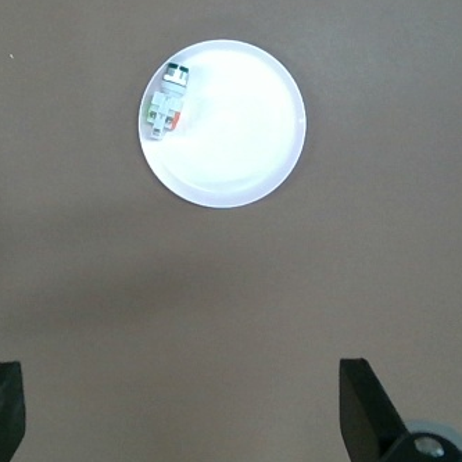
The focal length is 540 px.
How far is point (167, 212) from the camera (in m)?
0.62
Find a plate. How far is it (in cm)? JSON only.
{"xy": [233, 146], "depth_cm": 60.9}
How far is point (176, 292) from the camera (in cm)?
62.7
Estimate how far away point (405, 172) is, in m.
0.61
